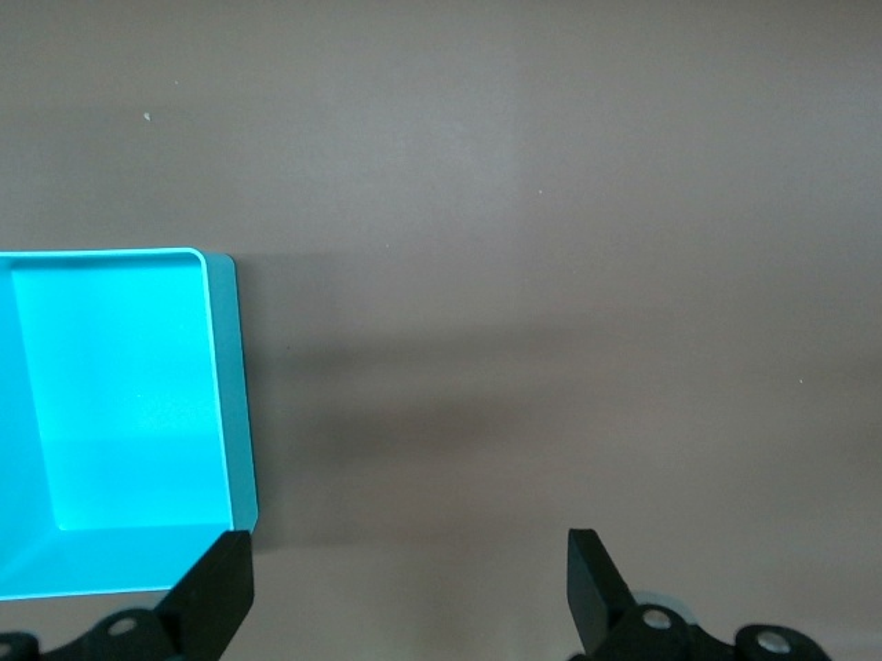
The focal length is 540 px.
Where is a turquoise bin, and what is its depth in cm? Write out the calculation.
Location: (127, 437)
Endpoints: (121, 251), (129, 589)
Span in pixels = √((129 − 121)² + (589 − 251)²) = 338 px
Physical span ≈ 32.9 cm
Distance = focal length × physical span / span in pixels = 540 × 32.9 / 338 = 52.6 cm
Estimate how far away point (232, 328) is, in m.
0.518
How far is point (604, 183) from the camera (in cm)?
54.6
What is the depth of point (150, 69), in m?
0.499
